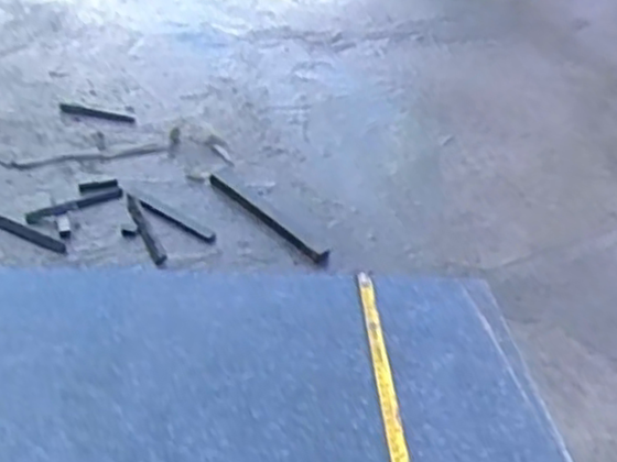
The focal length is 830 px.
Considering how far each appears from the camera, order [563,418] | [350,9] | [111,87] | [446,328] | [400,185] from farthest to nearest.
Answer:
[350,9]
[111,87]
[400,185]
[563,418]
[446,328]

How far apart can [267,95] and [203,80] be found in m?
0.136

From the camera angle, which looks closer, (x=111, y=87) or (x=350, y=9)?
(x=111, y=87)

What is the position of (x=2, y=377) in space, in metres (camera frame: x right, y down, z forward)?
(-0.254, 0.122, 0.680)

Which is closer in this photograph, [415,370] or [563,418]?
[415,370]

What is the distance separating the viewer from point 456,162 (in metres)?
1.535

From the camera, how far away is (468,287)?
0.847m

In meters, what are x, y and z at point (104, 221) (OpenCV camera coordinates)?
(-0.312, -0.014, 1.260)

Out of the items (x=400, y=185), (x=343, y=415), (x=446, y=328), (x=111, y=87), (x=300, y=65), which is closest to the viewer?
(x=343, y=415)

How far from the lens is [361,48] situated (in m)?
1.897

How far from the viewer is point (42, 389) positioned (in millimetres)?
675

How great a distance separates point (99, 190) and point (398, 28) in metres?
0.937

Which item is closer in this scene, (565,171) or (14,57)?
(565,171)

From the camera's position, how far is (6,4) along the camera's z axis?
195.6 centimetres

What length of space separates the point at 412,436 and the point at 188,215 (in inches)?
26.79

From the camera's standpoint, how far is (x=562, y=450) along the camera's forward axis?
709mm

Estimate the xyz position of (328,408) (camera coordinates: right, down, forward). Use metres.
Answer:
(0.017, 0.150, 0.706)

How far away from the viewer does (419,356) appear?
0.761 metres

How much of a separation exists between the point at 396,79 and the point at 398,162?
343 mm

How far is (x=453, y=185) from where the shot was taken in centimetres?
148.0

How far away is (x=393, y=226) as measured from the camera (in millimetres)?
1349

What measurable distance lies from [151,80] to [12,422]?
3.866 ft

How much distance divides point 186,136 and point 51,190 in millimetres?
290
